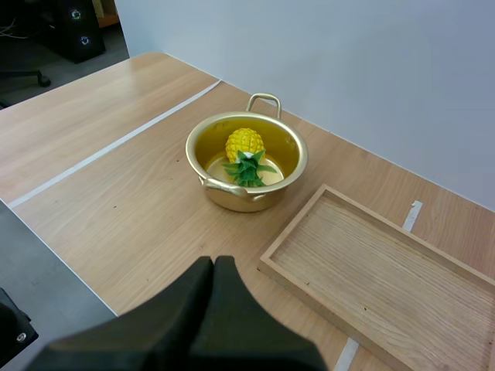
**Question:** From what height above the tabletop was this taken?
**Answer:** 34 cm

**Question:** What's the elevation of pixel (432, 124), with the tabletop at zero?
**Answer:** 9 cm

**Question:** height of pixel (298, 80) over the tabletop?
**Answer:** 7 cm

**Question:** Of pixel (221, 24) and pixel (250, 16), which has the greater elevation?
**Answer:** pixel (250, 16)

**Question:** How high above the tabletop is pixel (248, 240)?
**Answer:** 0 cm

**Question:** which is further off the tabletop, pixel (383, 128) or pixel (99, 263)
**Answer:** pixel (383, 128)

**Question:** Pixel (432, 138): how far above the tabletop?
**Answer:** 7 cm

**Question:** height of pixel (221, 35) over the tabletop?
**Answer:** 9 cm

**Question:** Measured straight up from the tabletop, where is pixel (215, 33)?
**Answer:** 9 cm

